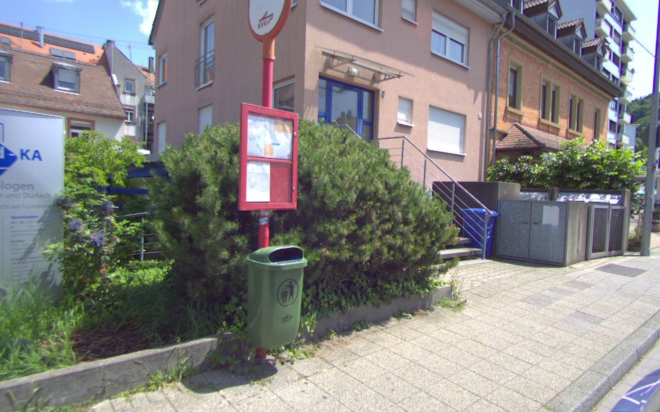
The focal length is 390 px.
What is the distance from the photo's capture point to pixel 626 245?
1018 centimetres

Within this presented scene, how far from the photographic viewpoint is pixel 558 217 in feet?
26.1

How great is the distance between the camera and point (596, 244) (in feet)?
29.6

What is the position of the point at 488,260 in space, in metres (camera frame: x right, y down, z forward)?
(3.10, 1.03, 7.77)

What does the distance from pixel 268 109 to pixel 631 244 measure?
40.1ft

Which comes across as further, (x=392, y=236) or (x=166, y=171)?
(x=392, y=236)

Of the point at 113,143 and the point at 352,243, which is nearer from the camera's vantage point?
the point at 352,243

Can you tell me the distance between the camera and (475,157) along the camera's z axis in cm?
1346

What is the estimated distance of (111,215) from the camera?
3.92 meters

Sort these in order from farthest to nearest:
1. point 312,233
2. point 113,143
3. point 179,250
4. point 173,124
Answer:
point 173,124 → point 113,143 → point 312,233 → point 179,250

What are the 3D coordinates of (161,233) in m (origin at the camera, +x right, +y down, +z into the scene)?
(-1.31, 0.21, 3.02)

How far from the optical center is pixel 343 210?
3618 millimetres

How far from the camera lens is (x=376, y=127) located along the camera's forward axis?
1037cm

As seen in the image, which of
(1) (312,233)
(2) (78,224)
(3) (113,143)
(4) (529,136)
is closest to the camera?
(1) (312,233)

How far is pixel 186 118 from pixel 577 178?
511 inches

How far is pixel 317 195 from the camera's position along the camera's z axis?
339 centimetres

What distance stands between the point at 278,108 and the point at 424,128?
9280 millimetres

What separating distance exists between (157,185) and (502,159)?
12446 mm

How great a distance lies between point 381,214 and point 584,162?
10.4m

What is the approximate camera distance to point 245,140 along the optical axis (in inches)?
109

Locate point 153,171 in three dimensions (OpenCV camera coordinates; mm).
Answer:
(-1556, -289, 3396)

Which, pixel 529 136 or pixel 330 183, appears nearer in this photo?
pixel 330 183

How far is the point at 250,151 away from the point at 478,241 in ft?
22.6
